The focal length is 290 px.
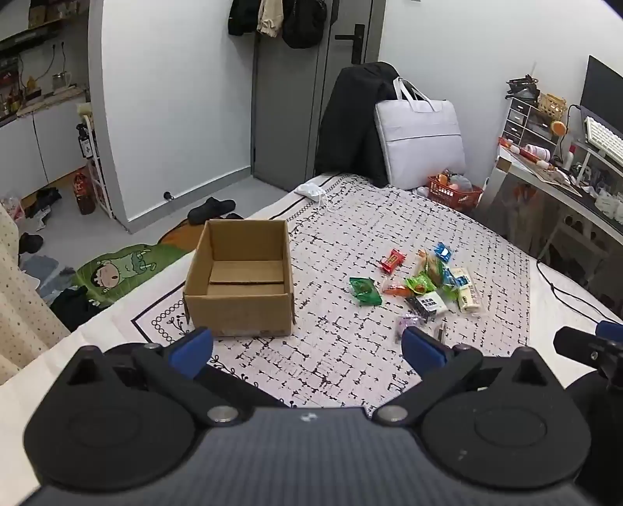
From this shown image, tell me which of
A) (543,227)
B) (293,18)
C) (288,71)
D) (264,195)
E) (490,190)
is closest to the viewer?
(490,190)

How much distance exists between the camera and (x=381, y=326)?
479 millimetres

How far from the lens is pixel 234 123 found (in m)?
1.610

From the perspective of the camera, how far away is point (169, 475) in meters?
0.038

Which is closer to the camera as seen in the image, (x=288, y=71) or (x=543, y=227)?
(x=543, y=227)

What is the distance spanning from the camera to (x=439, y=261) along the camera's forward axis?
1.842 ft

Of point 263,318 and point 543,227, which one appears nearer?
point 263,318

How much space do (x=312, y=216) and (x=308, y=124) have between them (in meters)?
0.999

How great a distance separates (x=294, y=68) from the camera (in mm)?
1350

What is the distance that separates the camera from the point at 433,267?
0.540m

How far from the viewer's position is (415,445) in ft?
0.159

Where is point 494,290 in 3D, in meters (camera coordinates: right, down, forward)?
(0.424, 0.069, 0.560)

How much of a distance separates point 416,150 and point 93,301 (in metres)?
1.375

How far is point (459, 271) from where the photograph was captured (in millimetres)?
563

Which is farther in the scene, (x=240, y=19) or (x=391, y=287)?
(x=240, y=19)

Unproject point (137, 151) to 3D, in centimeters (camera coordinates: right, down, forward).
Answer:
(-84.6, -53.9, 119.3)

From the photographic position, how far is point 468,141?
1026mm

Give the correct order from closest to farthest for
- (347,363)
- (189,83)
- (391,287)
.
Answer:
(347,363), (391,287), (189,83)

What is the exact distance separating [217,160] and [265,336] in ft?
4.896

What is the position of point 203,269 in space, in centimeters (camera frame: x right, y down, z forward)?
(-18.7, 1.8, 49.7)

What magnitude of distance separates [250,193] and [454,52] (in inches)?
55.06

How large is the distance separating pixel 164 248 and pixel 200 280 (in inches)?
38.21

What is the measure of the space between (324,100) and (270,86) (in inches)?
15.44
